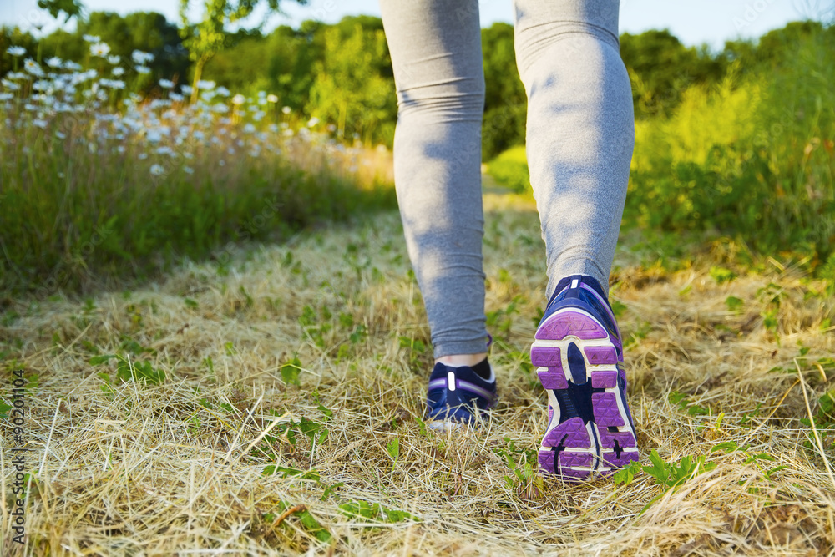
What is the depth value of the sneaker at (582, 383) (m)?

0.865 meters

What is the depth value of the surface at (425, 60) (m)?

1.126 meters

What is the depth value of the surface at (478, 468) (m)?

0.970 meters

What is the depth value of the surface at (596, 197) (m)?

0.918 meters

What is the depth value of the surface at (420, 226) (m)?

1.137 meters

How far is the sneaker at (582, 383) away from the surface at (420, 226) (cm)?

38.2 centimeters

